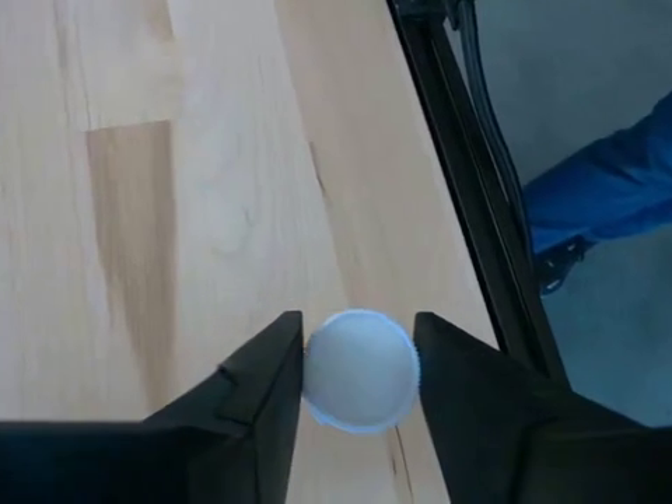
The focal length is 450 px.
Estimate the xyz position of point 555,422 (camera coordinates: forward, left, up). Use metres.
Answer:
(0.059, -0.028, -0.022)

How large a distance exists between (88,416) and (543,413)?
0.469 ft

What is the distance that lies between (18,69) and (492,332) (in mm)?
211

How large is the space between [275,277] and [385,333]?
7.9 centimetres

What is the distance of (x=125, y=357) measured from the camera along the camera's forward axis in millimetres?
153

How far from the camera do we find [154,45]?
18.6 cm

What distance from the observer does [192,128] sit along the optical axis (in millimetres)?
179

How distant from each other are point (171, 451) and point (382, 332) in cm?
6.8

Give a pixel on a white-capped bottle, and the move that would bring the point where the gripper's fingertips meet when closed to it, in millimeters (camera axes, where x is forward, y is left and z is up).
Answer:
[361, 370], offset (-14, 2, -5)

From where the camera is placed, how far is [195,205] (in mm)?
171

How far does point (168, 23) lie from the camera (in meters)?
0.189

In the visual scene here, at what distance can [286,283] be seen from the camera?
0.168m

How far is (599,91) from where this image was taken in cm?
122.9

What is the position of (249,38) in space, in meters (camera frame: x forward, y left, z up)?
(0.193, 0.037, 0.091)

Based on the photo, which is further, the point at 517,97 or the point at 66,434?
the point at 517,97

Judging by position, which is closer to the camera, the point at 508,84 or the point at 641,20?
the point at 508,84

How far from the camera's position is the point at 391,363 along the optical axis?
0.315ft

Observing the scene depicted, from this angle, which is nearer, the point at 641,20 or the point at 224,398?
the point at 224,398
